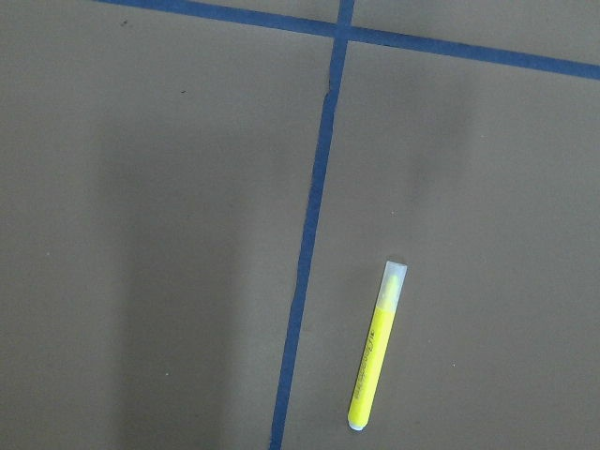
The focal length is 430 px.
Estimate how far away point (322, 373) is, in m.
0.340
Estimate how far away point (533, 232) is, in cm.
32.7
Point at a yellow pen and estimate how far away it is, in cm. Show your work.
Location: (376, 354)
Edges: (354, 429), (397, 263)
Apparent size = √((397 - 354)² + (429 - 263)²) = 171 px
Real size ≈ 13.5 cm
Depth = focal length · real size / apparent size = 430 · 13.5 / 171 = 33.9 cm
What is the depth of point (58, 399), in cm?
34.4
